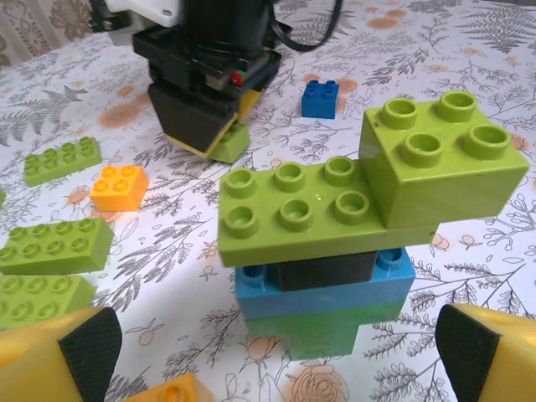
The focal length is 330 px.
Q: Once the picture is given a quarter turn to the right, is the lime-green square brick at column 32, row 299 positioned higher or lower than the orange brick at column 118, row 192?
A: higher
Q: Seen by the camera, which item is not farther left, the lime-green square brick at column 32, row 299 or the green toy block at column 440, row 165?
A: the green toy block
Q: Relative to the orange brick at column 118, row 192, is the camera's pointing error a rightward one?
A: yes
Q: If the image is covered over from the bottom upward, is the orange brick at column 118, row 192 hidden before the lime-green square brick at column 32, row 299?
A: no
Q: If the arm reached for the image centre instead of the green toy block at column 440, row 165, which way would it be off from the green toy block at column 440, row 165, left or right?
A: left
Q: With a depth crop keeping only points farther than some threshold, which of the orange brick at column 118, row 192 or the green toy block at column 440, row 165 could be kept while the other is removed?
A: the orange brick
